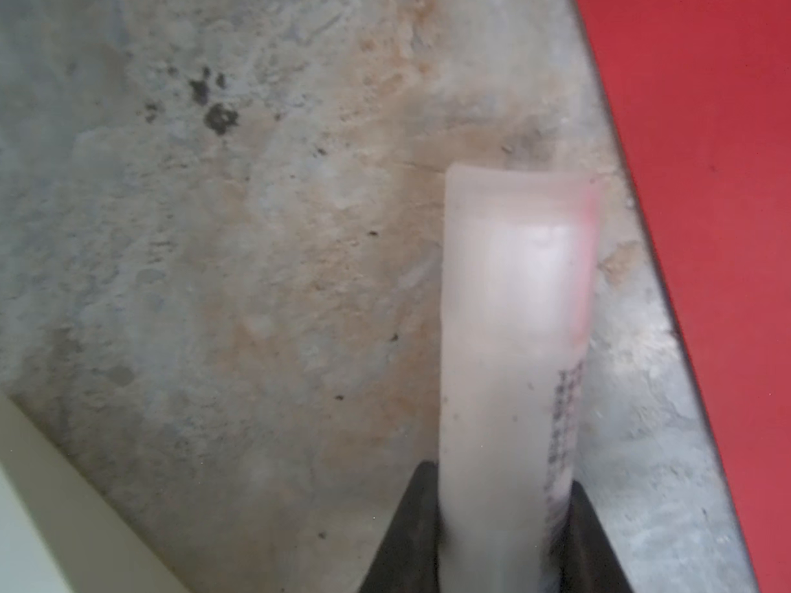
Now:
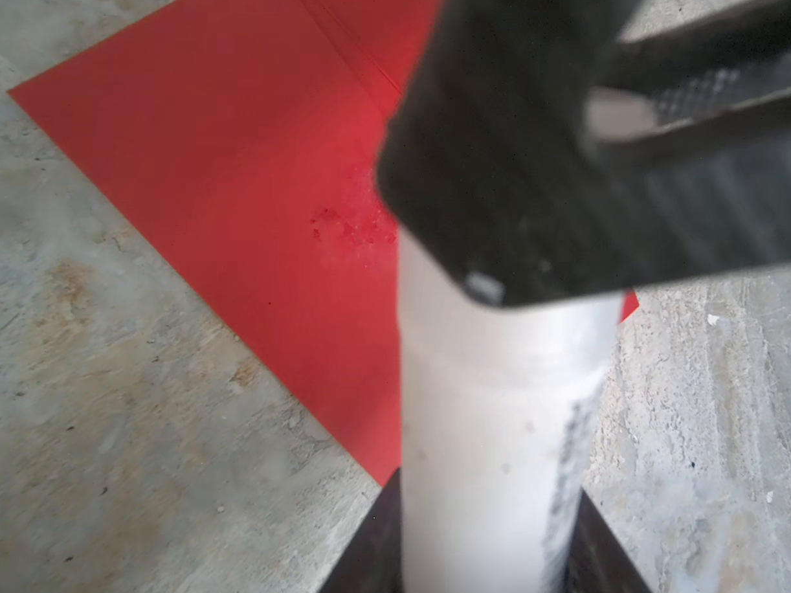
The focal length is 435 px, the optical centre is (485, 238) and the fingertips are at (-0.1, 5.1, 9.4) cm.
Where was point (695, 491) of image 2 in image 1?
out of view
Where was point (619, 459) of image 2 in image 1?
out of view
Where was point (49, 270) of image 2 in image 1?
out of view
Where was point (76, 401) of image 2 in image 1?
[388, 197]
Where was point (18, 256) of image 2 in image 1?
out of view
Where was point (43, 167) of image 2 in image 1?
out of view
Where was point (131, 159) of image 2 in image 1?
out of view
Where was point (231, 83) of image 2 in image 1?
out of view
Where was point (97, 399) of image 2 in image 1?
[414, 207]
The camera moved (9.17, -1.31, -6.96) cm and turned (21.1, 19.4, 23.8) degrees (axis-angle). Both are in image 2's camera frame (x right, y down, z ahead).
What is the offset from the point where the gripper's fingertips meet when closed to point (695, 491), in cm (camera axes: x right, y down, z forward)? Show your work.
Same point in image 1: out of view, so can't triangulate
Depth ≈ 20.2 cm
Right of the camera ≈ 9.8 cm
Down from the camera ≈ 11.0 cm
From the fingertips = (right, down, depth) - fingertips = (9.8, 11.0, 20.2) - (-0.1, 5.1, 9.4) = (9.9, 5.9, 10.8) cm
Between the fingers? no
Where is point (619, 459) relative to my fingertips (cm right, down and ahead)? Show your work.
Same point in image 1: out of view, so can't triangulate
Depth ≈ 19.4 cm
Right of the camera ≈ 6.0 cm
Down from the camera ≈ 9.2 cm
From the fingertips = (right, down, depth) - fingertips = (6.0, 9.2, 19.4) - (-0.1, 5.1, 9.4) = (6.1, 4.1, 10.0) cm
Between the fingers? no
